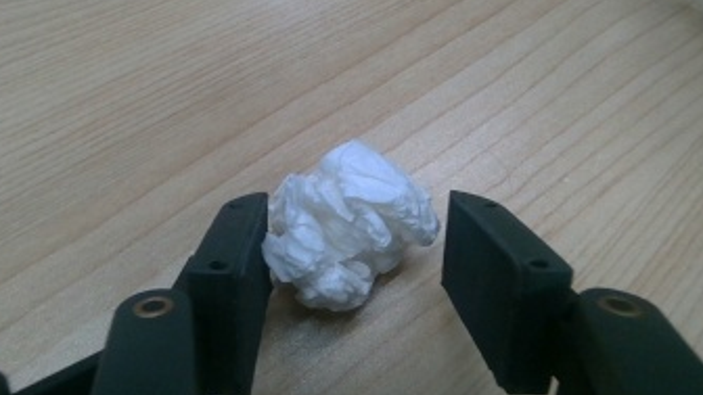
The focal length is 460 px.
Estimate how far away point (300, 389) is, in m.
0.104
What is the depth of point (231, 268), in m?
0.070
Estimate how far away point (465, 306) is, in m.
0.088
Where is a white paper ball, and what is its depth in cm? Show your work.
Position in the image: (348, 224)
Opposite edges: (279, 278), (403, 172)
Span in the image = sqrt((403 - 279)^2 + (278 - 172)^2) = 163 px
Actual span: about 3.1 cm
Distance from the camera = focal length * actual span / span in the image = 460 * 3.1 / 163 = 8.7 cm
